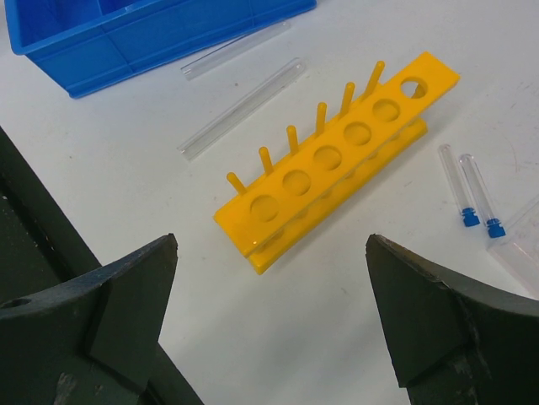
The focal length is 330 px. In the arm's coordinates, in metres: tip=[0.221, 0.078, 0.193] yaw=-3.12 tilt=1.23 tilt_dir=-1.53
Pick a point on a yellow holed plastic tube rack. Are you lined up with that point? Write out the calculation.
Yellow holed plastic tube rack: pixel (274, 211)
Going straight down, the gripper lands at: (286, 285)
Error right in the picture ≈ -0.006 m
Error up in the picture ≈ 0.046 m
Picture right, in the arm's axes = (cos(yaw), sin(yaw)) = (cos(-3.12), sin(-3.12)) = (-1.000, -0.022)
Picture up, in the arm's axes = (-sin(yaw), cos(yaw)) = (0.022, -1.000)
Move = error right × picture right + error up × picture up = -0.006 × (-1.000, -0.022) + 0.046 × (0.022, -1.000) = (0.007, -0.046) m
New position = tip + move = (0.221, 0.078) + (0.007, -0.046) = (0.228, 0.032) m
Distance to move = √(0.007² + (-0.046)²) = 0.047 m
Lined up (within 0.02 m)? 0.047 ≥ 0.02, so no
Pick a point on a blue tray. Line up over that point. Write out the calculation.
Blue tray: pixel (90, 44)
Going straight down, the gripper lands at: (286, 285)
Error right in the picture ≈ -0.208 m
Error up in the picture ≈ 0.252 m
Picture right, in the arm's axes = (cos(yaw), sin(yaw)) = (cos(-3.12), sin(-3.12)) = (-1.000, -0.022)
Picture up, in the arm's axes = (-sin(yaw), cos(yaw)) = (0.022, -1.000)
Move = error right × picture right + error up × picture up = -0.208 × (-1.000, -0.022) + 0.252 × (0.022, -1.000) = (0.214, -0.247) m
New position = tip + move = (0.221, 0.078) + (0.214, -0.247) = (0.435, -0.169) m
Distance to move = √(0.214² + (-0.247)²) = 0.327 m
Lined up before moving (within 0.02 m)? 0.327 ≥ 0.02, so no
